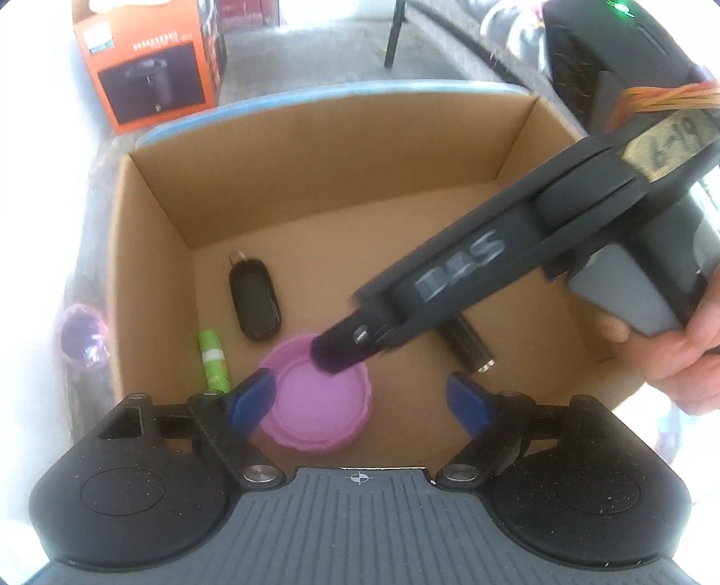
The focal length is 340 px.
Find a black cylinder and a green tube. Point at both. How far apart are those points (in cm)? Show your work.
Black cylinder: pixel (468, 347), depth ≈ 21.3 cm
Green tube: pixel (214, 360), depth ≈ 19.3 cm
Gap across the image ≈ 16.2 cm
Depth gap = 21.3 − 19.3 = 2.0 cm
Total distance = √(gap across the image² + depth gap²) = √(16.2² + 2.0²) = 16.3 cm
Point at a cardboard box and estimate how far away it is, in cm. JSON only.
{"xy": [324, 180], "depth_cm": 21.4}
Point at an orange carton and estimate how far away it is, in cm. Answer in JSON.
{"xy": [149, 68], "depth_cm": 70.6}
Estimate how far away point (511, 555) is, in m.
0.04
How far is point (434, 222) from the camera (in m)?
0.26
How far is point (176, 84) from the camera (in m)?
0.81
